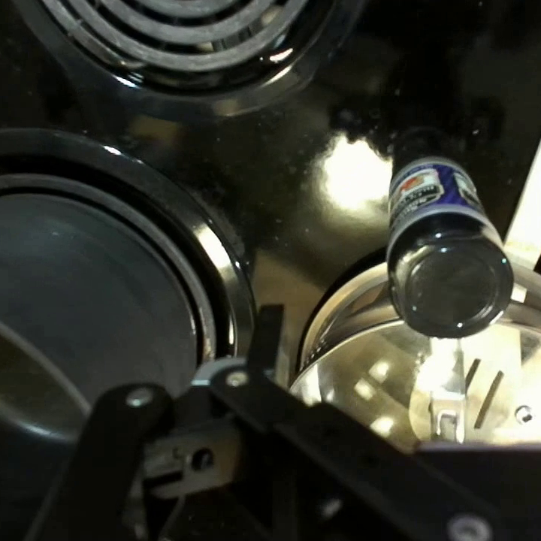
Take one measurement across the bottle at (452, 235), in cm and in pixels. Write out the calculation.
True size ≈ 3.9 cm
Edge pixels: (390, 235), (499, 235)
Size in pixels = 499 − 390 = 109 px
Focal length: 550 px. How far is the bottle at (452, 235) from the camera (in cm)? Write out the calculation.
Depth = focal length × true size ÷ size in pixels = 550 × 3.9 ÷ 109 = 19.7 cm
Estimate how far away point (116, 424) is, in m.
0.099
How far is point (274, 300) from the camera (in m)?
0.334
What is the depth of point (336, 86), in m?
0.276
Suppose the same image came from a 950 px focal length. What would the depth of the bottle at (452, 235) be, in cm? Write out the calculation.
Depth = focal length × true size ÷ size in pixels = 950 × 3.9 ÷ 109 = 34.0 cm
